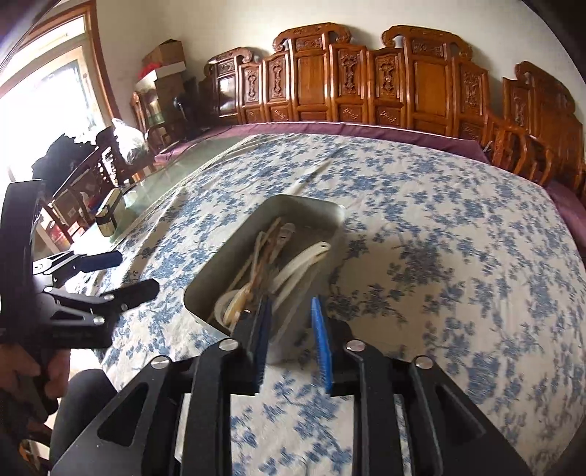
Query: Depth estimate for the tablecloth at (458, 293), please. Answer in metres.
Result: 0.221 metres
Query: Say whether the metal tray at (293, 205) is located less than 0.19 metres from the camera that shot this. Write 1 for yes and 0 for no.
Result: 0
